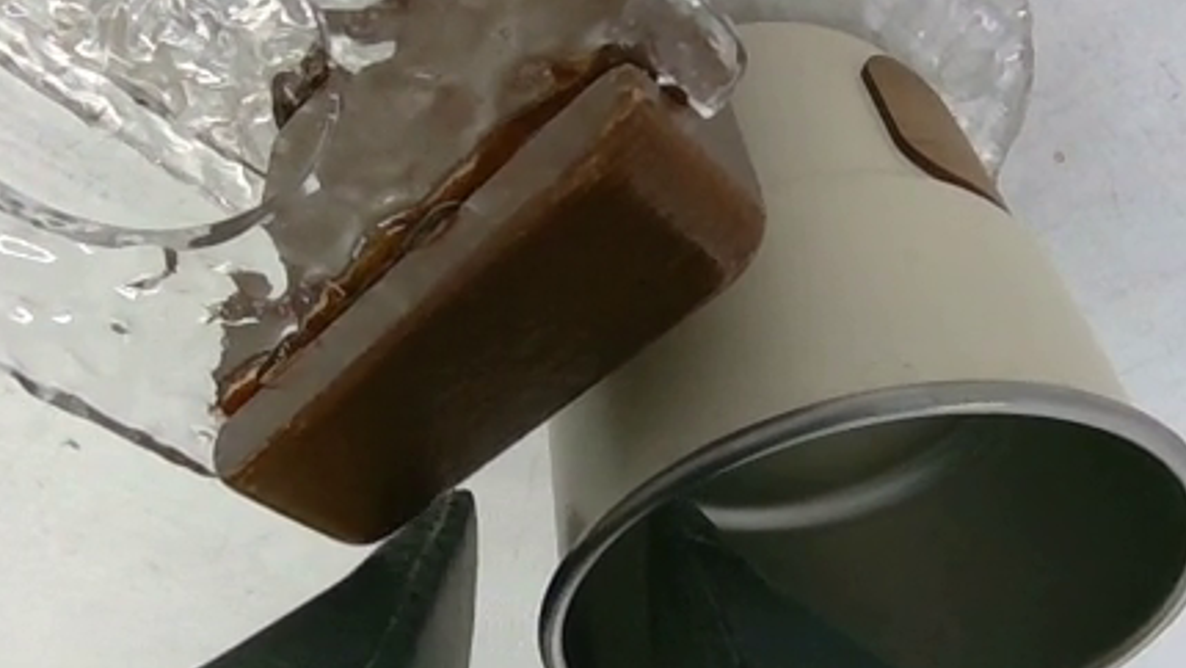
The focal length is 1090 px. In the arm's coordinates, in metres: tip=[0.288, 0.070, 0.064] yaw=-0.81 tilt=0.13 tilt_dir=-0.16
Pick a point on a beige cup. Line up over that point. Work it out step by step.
Beige cup: pixel (1005, 481)
Going straight down, the gripper lands at: (557, 516)
Offset right in the image ≈ 0.067 m
Offset up in the image ≈ -0.004 m
Image right, in the arm's axes = (cos(yaw), sin(yaw)) = (cos(-0.81), sin(-0.81)) = (0.689, -0.724)
Image up, in the arm's axes = (-sin(yaw), cos(yaw)) = (0.724, 0.689)
Move = offset right · image right + offset up · image up = 0.067 · (0.689, -0.724) + (-0.004) · (0.724, 0.689) = (0.043, -0.051) m
New position = tip + move = (0.288, 0.070) + (0.043, -0.051) = (0.331, 0.019) m
Length of the move = √(0.043² + (-0.051)²) = 0.067 m
Already lined up (within 0.02 m)? 0.067 ≥ 0.02, so no
